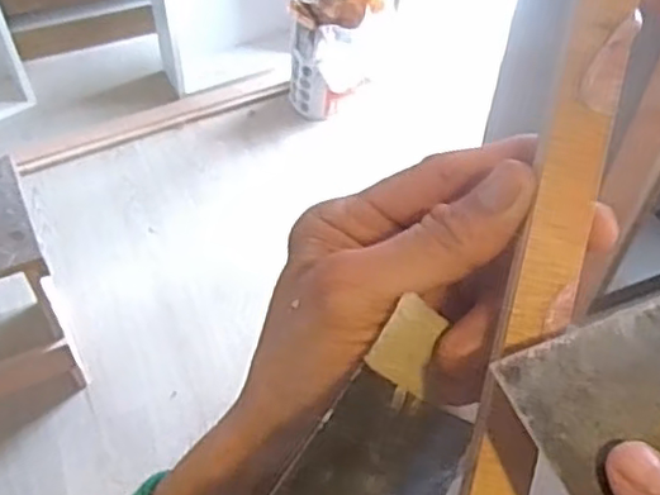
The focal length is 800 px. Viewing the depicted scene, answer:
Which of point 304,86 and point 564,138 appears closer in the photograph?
point 564,138

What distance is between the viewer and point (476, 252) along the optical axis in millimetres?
232

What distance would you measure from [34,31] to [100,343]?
1.051m

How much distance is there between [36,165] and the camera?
2075mm

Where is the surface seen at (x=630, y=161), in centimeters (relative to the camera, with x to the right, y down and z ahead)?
(51.9, -15.0, 140.4)

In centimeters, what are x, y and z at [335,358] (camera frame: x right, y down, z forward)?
(0.1, 3.1, 22.5)

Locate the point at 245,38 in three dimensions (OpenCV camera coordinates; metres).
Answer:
(-0.253, -0.617, 2.348)

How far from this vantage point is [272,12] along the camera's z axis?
7.681 feet

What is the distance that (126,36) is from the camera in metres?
2.434

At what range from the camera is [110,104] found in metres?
2.298

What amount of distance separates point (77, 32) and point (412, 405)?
7.843 feet

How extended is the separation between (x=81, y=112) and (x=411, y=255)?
2.195 metres

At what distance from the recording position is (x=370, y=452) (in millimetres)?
236

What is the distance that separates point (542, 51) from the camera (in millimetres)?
1621

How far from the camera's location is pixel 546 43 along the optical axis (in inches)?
63.14

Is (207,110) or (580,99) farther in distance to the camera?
(207,110)

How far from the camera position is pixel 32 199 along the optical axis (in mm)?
2018

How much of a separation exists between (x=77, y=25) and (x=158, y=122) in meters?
0.473

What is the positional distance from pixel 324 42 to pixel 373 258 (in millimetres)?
1879

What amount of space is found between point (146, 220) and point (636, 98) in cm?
113.5

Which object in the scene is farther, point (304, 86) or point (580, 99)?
point (304, 86)
